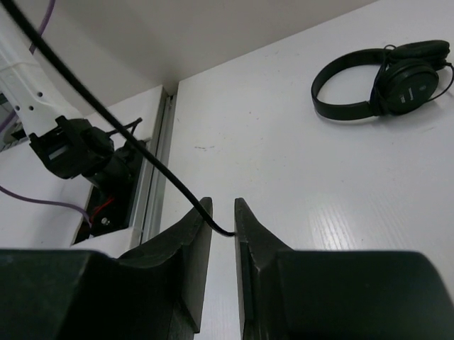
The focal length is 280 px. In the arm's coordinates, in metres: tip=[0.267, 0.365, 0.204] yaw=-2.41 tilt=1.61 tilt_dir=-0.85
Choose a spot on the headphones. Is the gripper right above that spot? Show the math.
Headphones: at (406, 83)
Spot straight below the gripper: (292, 304)
Offset right in the picture ≈ 0.179 m
Offset up in the picture ≈ 0.211 m
Picture right, in the arm's axes = (cos(yaw), sin(yaw)) = (cos(-2.41), sin(-2.41)) = (-0.744, -0.668)
Picture up, in the arm's axes = (-sin(yaw), cos(yaw)) = (0.668, -0.744)
Move = offset right × picture right + offset up × picture up = 0.179 × (-0.744, -0.668) + 0.211 × (0.668, -0.744) = (0.008, -0.277) m
New position = tip + move = (0.267, 0.365) + (0.008, -0.277) = (0.275, 0.088) m
Distance to move = √(0.008² + (-0.277)²) = 0.277 m
Lined up (within 0.02 m)? 0.277 ≥ 0.02, so no
